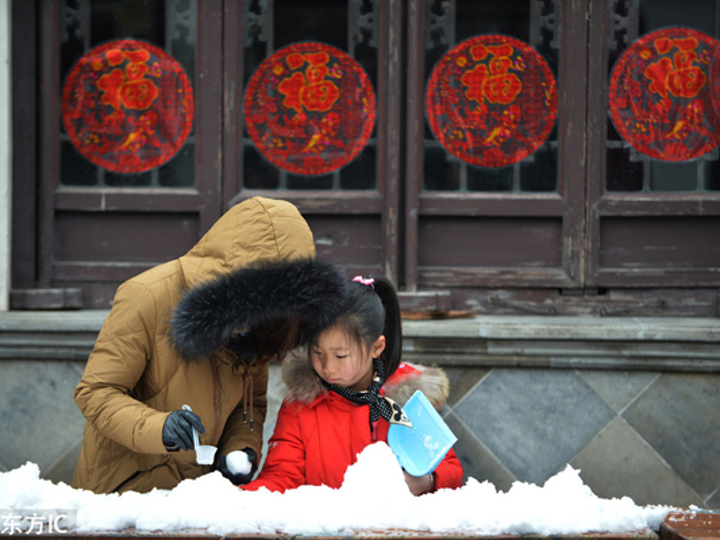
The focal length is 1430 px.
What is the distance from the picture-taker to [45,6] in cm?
869

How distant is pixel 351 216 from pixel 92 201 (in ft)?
5.28

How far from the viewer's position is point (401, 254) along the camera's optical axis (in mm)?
8906

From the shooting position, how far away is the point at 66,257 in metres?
8.93

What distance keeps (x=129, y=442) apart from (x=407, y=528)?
943 millimetres

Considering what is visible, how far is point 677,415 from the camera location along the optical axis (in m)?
8.07

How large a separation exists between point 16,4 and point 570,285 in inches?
149

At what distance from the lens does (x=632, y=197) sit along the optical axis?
28.8ft

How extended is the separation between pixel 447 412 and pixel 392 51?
7.28 feet

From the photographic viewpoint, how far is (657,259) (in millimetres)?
8863

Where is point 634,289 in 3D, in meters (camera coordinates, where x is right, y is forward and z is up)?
(1.71, 8.92, -0.12)

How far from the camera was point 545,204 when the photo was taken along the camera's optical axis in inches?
347

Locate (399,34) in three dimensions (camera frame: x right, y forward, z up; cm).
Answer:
(24, 867, 143)

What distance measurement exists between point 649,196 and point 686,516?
5017 millimetres

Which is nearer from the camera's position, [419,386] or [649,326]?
[419,386]

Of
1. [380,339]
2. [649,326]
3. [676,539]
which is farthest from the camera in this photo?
[649,326]

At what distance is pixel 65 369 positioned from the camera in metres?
8.23

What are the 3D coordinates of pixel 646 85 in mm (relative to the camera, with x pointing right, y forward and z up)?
(1766, 8808, 1137)

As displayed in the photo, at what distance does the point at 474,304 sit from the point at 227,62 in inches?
84.3

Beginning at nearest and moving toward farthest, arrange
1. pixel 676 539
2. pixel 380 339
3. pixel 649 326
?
1. pixel 676 539
2. pixel 380 339
3. pixel 649 326

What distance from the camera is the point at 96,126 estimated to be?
895 centimetres

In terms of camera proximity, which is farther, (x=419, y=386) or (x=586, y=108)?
(x=586, y=108)

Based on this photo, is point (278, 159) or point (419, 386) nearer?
point (419, 386)
